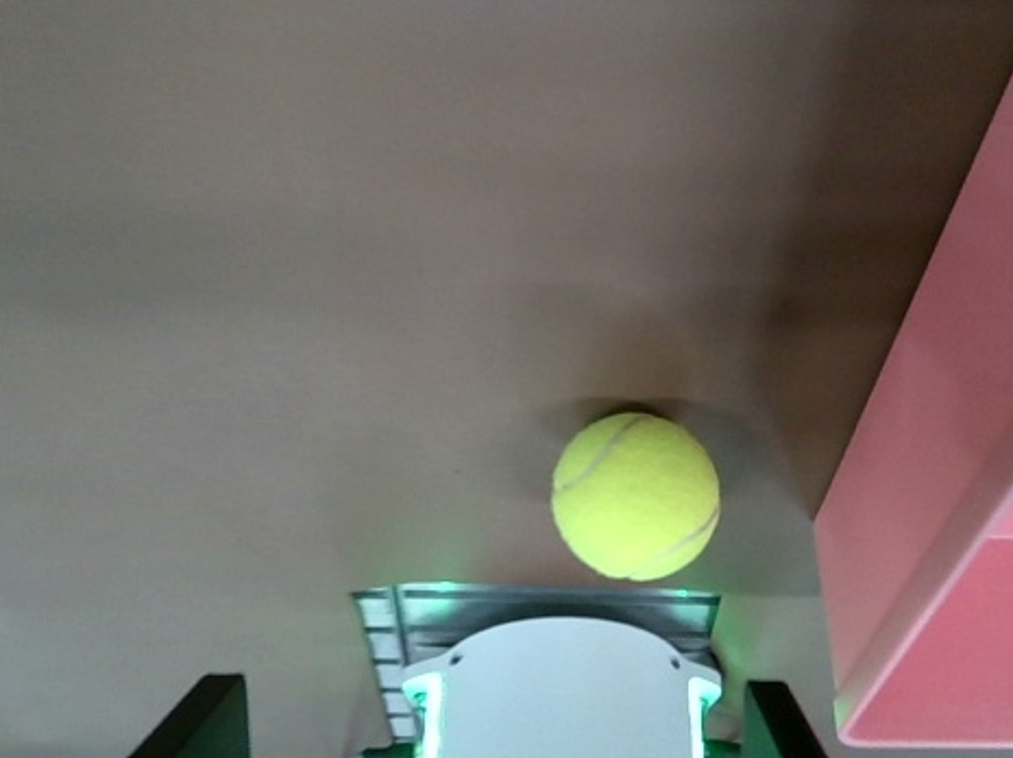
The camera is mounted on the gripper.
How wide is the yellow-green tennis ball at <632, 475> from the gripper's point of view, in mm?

Around 66 millimeters

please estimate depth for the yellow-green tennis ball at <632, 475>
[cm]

Around 32.4 centimeters

